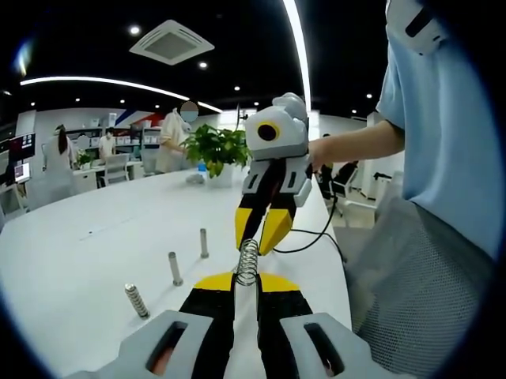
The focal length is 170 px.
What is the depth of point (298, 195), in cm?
16.8
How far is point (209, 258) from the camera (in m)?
0.29
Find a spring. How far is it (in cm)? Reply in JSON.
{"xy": [249, 262], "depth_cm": 12.8}
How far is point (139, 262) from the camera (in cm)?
24.6
